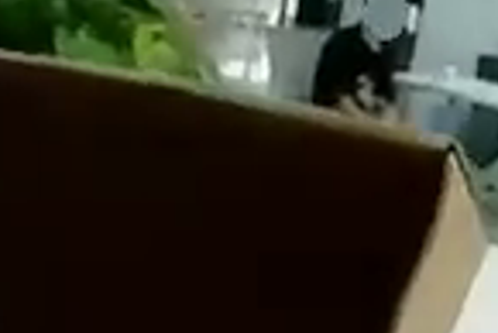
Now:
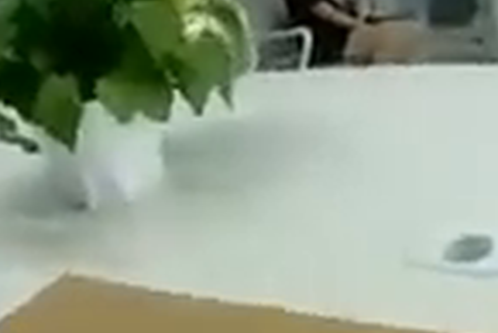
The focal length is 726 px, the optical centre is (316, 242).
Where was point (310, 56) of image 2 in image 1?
hidden
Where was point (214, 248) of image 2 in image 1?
out of view
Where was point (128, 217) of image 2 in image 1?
out of view
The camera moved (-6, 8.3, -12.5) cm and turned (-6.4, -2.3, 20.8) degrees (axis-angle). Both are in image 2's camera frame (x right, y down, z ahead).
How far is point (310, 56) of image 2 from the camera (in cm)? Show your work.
Same point in image 1: hidden, so can't triangulate
Estimated depth ≈ 301.7 cm
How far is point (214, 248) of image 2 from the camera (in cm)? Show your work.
Same point in image 1: out of view, so can't triangulate
Estimated depth ≈ 65.7 cm
